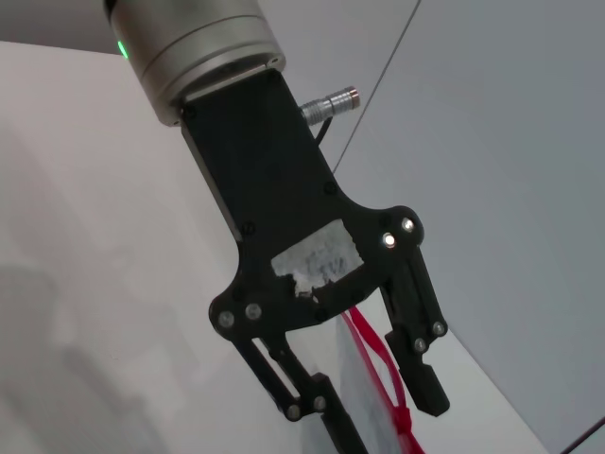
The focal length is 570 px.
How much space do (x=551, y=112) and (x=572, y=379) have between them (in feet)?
0.791

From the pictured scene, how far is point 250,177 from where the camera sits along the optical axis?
199 millimetres

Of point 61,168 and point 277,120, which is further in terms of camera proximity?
point 61,168

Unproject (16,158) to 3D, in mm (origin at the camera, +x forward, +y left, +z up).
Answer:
(515, 260, 62)

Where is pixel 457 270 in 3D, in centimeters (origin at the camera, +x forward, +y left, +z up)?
(61.1, -15.8, -4.4)

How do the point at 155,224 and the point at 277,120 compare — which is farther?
the point at 155,224

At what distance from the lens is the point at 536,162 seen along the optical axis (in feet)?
1.721

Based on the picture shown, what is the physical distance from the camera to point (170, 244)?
0.513 metres

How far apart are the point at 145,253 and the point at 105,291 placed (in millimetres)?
57

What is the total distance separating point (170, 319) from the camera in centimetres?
45.1

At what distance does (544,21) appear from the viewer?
50.3cm

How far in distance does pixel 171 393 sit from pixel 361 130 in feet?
1.340

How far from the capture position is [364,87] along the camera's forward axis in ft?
2.235

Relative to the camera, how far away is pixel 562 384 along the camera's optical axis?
531mm

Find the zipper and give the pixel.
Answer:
(370, 352)

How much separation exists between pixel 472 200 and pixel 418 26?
0.632 ft

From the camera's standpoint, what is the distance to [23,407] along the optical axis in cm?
35.5
